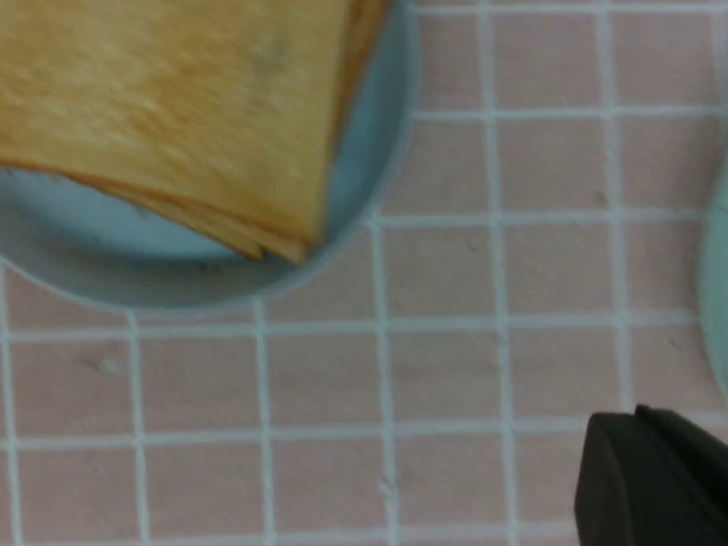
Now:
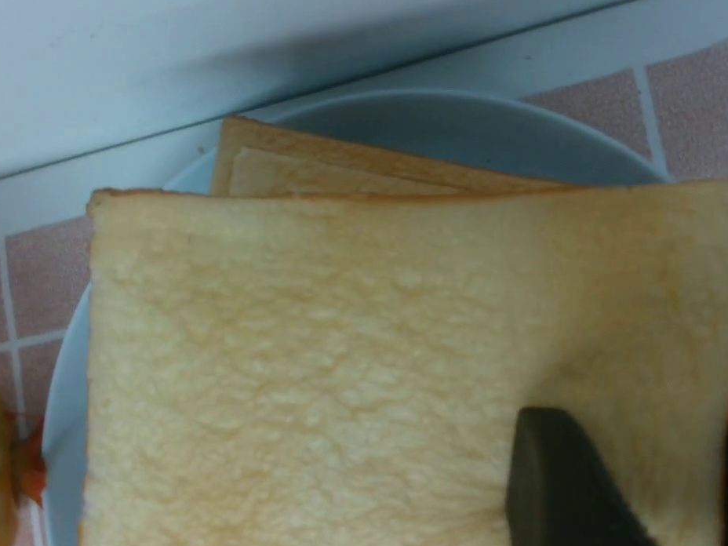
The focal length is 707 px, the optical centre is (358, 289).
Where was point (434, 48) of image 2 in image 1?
out of view
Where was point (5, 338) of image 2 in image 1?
out of view
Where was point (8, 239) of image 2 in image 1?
out of view
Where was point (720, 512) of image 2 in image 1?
on the gripper
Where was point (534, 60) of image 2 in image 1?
out of view
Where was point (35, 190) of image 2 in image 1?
out of view
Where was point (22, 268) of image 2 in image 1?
out of view
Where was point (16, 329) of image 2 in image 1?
out of view
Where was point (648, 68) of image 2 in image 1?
out of view
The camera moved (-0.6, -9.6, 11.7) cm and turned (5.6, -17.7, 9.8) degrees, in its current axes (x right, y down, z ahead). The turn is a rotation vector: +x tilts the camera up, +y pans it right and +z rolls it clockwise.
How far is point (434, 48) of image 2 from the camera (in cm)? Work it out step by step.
Match in image 1: out of view, so can't triangulate
Depth by eye ≈ 19.1 cm
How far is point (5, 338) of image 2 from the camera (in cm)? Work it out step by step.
Match in image 1: out of view, so can't triangulate
Depth by eye ≈ 22.0 cm
